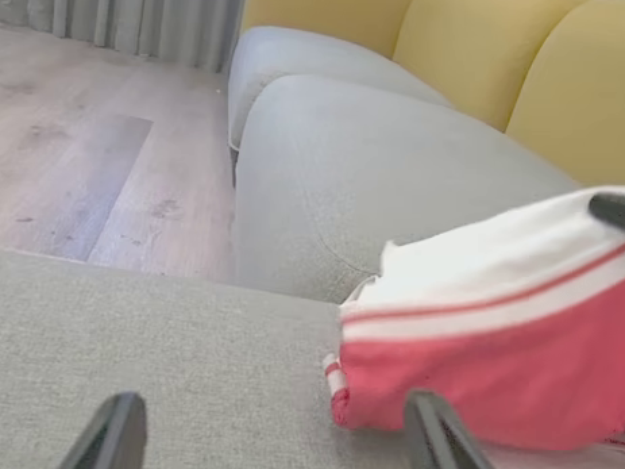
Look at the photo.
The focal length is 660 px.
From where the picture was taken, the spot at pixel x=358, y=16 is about 9.1 ft away.
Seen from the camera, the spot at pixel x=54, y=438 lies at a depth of 0.7 ft.
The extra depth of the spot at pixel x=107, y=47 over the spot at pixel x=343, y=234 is 9.2 ft.
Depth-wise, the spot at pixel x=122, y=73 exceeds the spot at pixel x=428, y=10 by 1.5 ft.
